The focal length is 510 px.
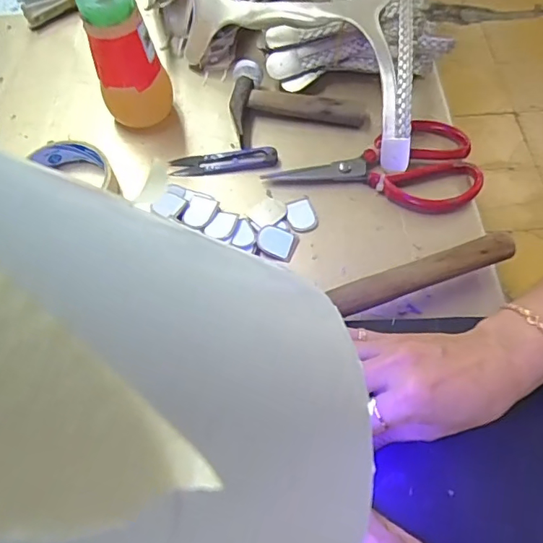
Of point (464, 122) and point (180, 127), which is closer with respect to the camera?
point (180, 127)

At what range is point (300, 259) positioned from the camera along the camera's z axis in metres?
0.437

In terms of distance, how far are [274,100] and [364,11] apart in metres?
0.118

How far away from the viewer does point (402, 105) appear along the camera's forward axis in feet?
1.526

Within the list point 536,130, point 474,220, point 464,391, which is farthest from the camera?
point 536,130

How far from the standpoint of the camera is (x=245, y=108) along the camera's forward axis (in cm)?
50.1

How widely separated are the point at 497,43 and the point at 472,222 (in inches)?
54.67

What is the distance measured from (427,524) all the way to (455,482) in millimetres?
34

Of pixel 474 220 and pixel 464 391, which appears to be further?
pixel 474 220

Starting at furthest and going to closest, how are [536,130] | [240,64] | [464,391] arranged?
[536,130]
[240,64]
[464,391]

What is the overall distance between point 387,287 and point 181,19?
0.365m

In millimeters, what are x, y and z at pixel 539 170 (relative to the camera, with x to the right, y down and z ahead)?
(725, -273, 1385)

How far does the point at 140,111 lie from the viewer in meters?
0.500

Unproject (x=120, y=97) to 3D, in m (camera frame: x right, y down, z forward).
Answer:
(-0.144, -0.166, 0.488)

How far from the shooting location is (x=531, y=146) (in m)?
1.422

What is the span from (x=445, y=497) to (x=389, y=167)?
11.26 inches

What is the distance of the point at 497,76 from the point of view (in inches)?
59.39

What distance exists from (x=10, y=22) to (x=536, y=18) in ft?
5.359

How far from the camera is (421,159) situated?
0.483m

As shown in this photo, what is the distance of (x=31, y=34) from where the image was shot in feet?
1.888

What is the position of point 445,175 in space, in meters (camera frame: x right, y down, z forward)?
(0.164, -0.090, 0.480)

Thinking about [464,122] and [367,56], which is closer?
[367,56]

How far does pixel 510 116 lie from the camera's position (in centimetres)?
145.6
